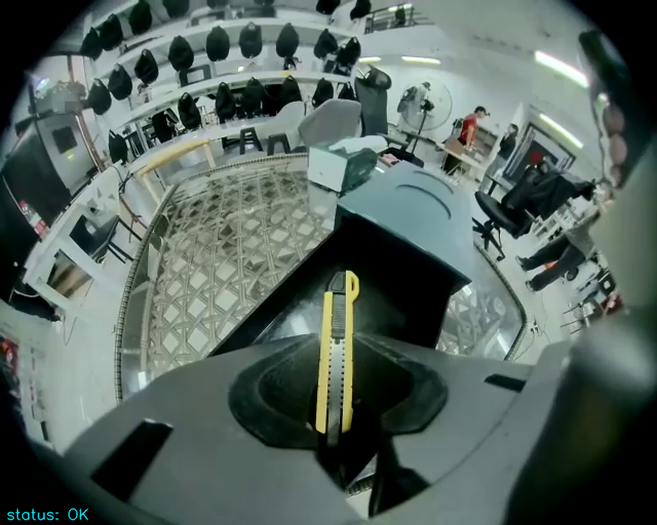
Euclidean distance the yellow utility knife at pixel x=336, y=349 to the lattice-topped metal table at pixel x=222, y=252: 19.9 cm
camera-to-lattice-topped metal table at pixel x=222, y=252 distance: 19.4 cm
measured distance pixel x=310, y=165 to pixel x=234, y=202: 16.3 cm
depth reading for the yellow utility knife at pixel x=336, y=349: 9.8 cm
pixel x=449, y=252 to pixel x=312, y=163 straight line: 27.0 cm
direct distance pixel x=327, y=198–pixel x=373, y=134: 119.3 cm
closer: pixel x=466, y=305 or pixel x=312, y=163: pixel x=466, y=305
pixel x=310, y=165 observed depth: 27.3 cm
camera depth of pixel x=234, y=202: 25.9 cm
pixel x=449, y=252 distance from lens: 12.9 cm
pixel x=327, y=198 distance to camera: 28.8 cm
